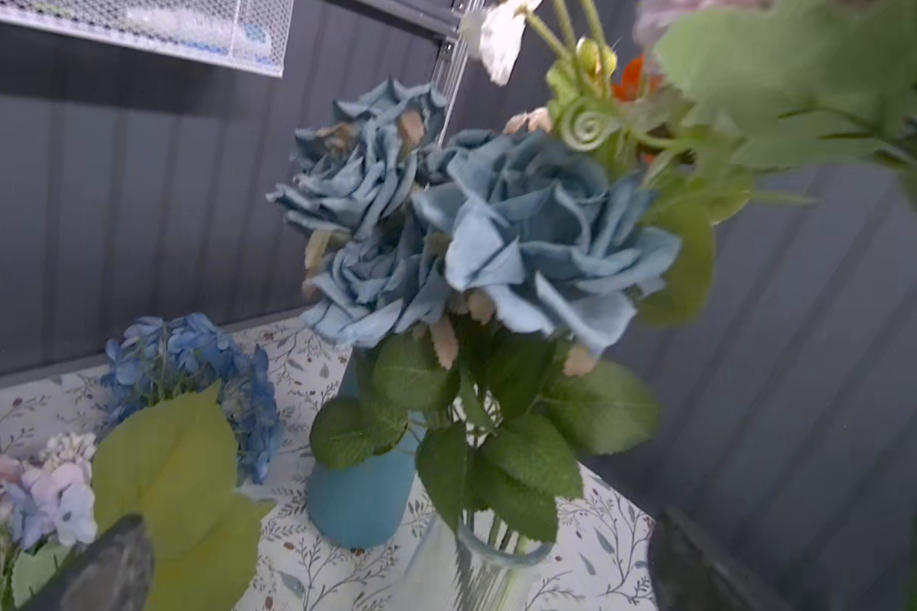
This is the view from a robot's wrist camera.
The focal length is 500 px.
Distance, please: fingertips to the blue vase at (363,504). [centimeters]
38 centimetres

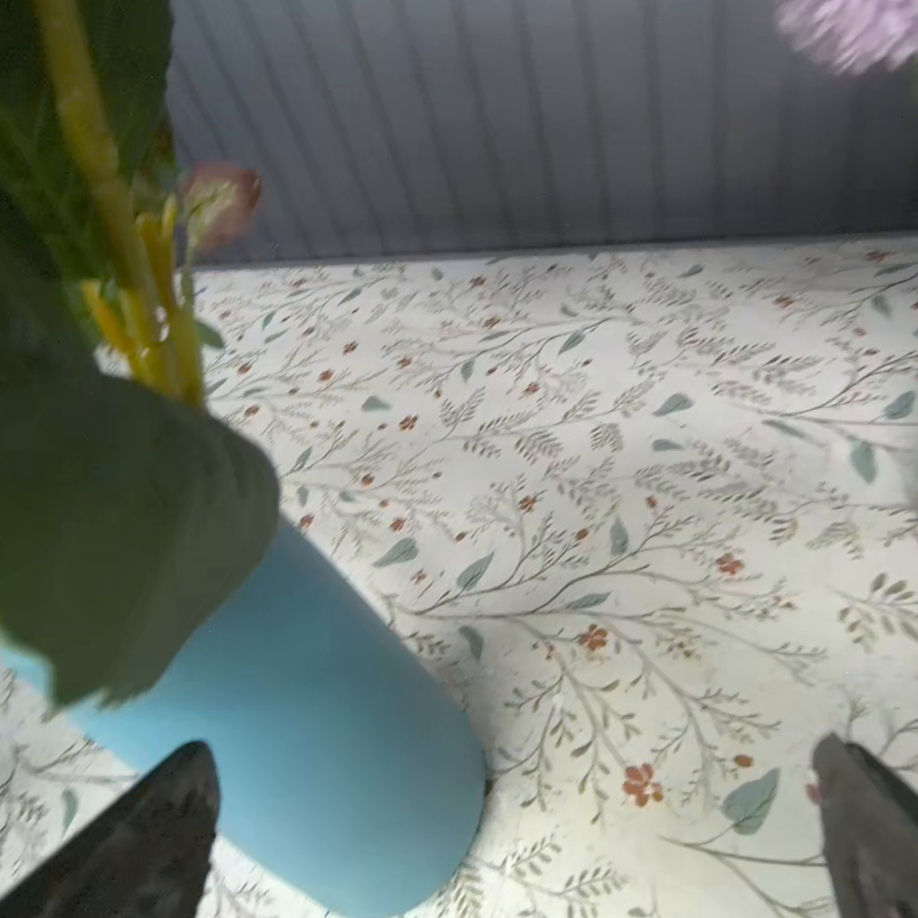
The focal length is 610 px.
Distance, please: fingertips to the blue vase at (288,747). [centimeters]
13 centimetres

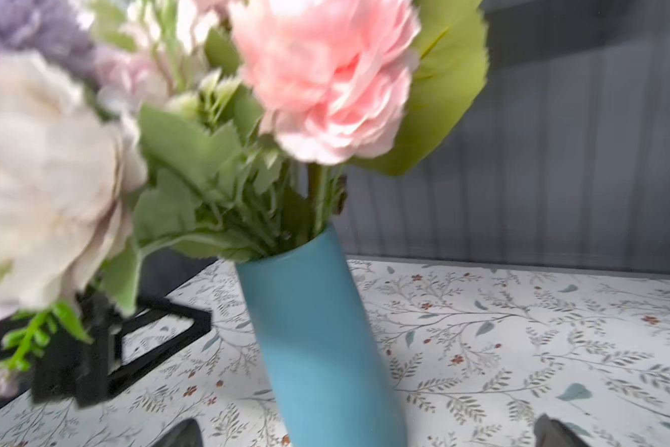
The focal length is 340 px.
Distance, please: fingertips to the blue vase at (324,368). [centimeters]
15 centimetres

